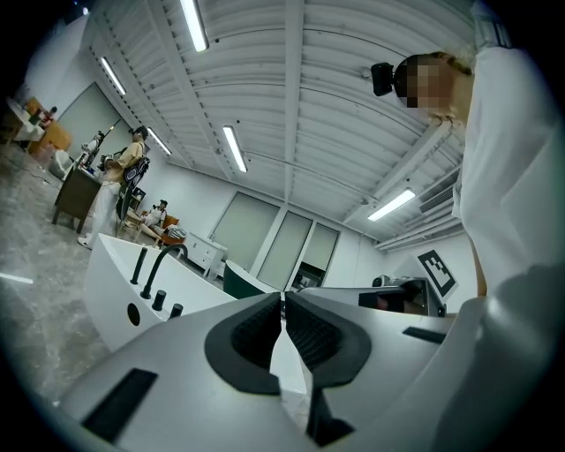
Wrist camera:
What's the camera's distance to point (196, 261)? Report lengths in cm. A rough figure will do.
286 centimetres
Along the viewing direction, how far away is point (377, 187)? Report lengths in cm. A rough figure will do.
200 centimetres
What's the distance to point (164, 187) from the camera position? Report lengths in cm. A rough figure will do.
406 centimetres
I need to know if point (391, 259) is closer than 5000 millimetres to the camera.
Yes
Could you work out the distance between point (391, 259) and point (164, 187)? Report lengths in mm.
8029 millimetres
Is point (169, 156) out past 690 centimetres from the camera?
No
